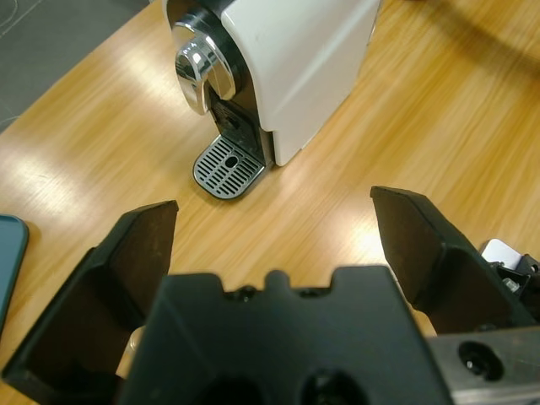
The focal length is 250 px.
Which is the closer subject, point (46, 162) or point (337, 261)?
point (337, 261)

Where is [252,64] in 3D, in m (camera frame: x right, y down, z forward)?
(-0.017, -0.112, 0.181)

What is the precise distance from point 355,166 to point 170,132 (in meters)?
0.286

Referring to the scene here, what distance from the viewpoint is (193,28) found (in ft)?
0.582

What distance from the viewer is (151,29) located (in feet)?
1.477

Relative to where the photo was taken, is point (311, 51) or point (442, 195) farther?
point (442, 195)

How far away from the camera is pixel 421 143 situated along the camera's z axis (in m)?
0.362

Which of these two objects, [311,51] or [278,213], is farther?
[278,213]

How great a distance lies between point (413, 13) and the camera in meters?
0.429

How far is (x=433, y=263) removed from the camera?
0.079 metres

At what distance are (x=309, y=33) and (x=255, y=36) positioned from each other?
0.061 m

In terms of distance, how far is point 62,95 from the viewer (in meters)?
0.420

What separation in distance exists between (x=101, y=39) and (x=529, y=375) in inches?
83.33

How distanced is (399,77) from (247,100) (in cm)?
30.2

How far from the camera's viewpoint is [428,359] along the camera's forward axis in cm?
4.2

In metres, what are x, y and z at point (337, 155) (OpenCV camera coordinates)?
(0.089, -0.092, 0.363)

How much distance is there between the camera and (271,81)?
206 mm
